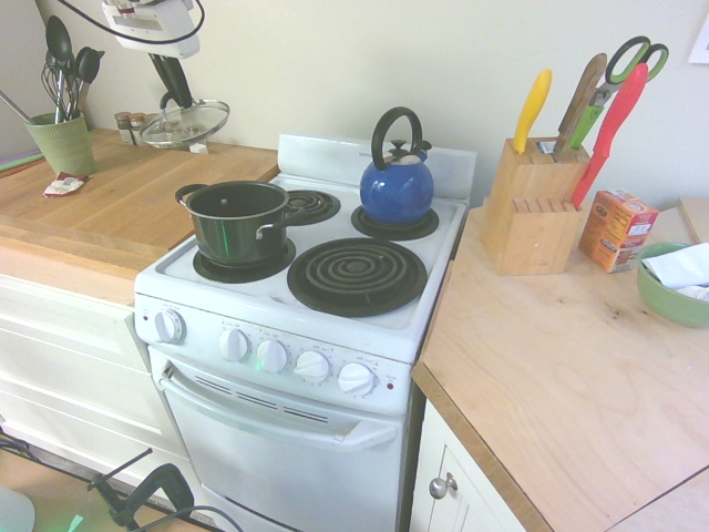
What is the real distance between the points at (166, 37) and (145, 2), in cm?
5.2
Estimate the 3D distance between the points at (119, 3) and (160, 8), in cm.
6.8
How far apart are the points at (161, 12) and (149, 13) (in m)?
0.020
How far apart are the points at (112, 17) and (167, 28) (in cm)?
16.7
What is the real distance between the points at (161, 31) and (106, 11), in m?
0.147
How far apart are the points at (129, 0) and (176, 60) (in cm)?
11.3
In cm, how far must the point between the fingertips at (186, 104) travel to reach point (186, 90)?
2.9
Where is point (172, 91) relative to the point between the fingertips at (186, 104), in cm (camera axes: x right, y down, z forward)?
-1.6, -1.5, -2.3
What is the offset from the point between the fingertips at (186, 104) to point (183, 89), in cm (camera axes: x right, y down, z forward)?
0.5, -1.7, -2.8
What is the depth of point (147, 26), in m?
0.664
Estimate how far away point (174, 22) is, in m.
0.627
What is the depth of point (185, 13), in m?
0.635
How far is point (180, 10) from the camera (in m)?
0.629
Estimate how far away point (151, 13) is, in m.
0.617
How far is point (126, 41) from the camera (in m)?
0.732
